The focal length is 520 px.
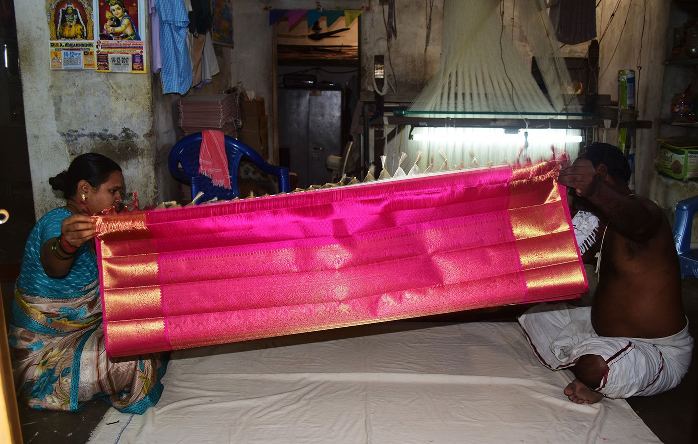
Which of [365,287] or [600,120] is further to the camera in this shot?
[600,120]

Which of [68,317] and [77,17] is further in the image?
[77,17]

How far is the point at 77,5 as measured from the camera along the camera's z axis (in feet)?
12.0

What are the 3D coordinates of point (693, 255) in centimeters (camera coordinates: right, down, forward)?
(193, 19, 292)

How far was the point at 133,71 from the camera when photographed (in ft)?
12.3

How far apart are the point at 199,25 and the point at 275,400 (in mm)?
3439

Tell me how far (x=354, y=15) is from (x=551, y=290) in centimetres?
525

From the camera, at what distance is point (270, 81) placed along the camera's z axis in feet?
24.0

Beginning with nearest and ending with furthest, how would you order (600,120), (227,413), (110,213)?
1. (110,213)
2. (227,413)
3. (600,120)

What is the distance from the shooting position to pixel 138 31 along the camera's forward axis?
371 centimetres

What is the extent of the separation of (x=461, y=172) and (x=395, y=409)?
1.15m

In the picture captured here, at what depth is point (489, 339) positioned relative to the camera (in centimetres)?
312

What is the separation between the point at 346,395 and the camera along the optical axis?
100 inches

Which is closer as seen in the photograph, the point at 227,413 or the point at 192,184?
the point at 227,413

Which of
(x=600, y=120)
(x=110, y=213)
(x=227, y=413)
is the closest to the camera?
(x=110, y=213)

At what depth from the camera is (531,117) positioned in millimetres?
3697

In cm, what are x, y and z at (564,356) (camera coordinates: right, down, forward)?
(110, 69, 268)

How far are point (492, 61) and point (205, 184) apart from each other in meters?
2.43

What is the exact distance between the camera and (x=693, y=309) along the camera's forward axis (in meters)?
3.76

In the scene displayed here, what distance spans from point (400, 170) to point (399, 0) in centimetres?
516

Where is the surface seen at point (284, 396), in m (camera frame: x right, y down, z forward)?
(-0.31, 0.85, 2.55)

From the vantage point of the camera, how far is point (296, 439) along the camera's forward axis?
7.37 feet

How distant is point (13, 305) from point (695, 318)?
4.13 m
